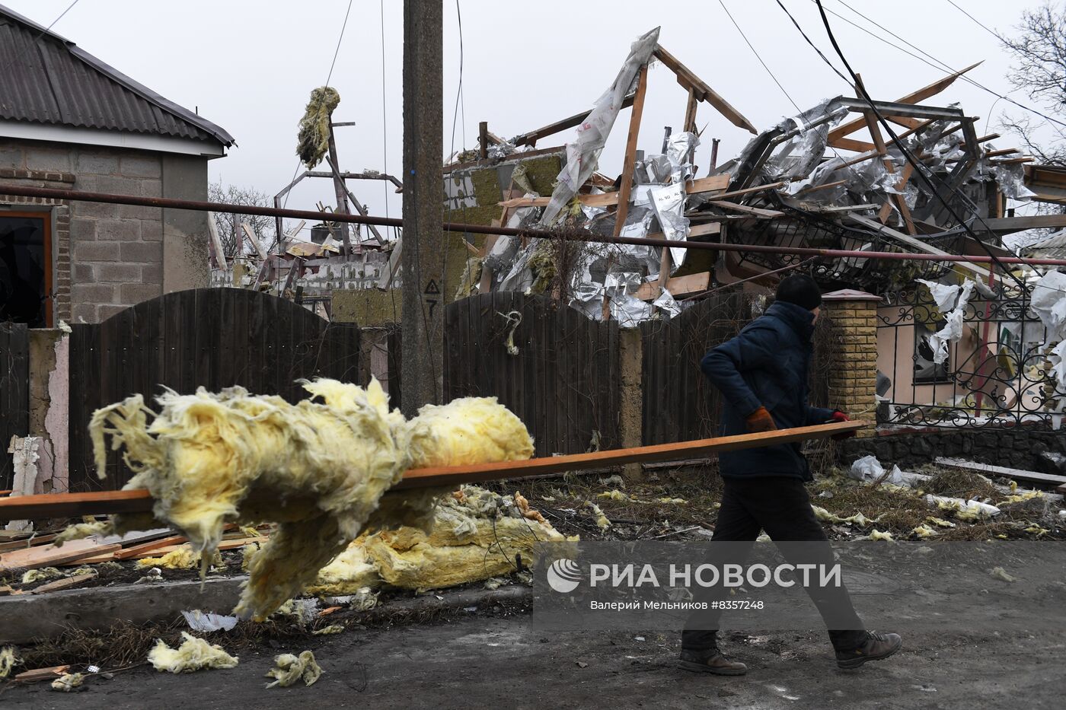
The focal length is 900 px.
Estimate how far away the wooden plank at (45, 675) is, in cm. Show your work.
Edges: (14, 678), (68, 670)
True size ≈ 26.0 cm
Size in the image = √((68 - 14)² + (678 - 670)²) = 55 px
Depth = focal length × true size / size in the image = 900 × 26.0 / 55 = 425.5 cm
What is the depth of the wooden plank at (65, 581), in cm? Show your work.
Edges: (32, 593), (97, 573)
True size ≈ 39.1 cm
Size in the image = √((97 - 32)² + (593 - 573)²) = 68 px
Depth = focal length × true size / size in the image = 900 × 39.1 / 68 = 517.5 cm
